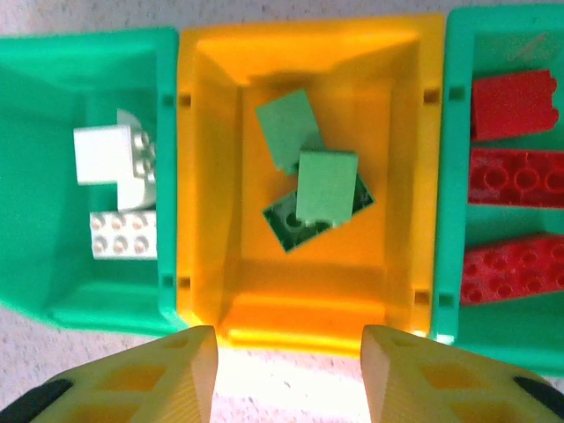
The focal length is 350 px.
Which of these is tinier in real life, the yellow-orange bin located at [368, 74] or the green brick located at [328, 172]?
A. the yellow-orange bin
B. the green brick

B

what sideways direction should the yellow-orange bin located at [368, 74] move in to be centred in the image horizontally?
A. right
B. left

B

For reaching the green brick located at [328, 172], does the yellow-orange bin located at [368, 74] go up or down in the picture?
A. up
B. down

B

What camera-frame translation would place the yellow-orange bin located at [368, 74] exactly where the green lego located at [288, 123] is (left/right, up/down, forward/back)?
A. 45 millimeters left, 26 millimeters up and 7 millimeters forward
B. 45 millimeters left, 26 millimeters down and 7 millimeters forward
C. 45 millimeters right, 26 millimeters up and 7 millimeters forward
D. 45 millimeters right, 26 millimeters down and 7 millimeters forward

B

